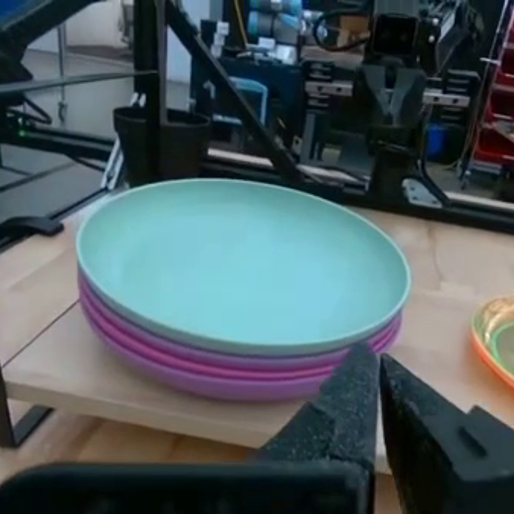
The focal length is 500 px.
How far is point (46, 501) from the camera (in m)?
0.04
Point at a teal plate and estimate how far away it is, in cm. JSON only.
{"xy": [247, 268], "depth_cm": 32.4}
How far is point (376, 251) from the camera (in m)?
0.34
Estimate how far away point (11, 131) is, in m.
0.74
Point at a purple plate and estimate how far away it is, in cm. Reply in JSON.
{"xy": [216, 359], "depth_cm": 22.6}
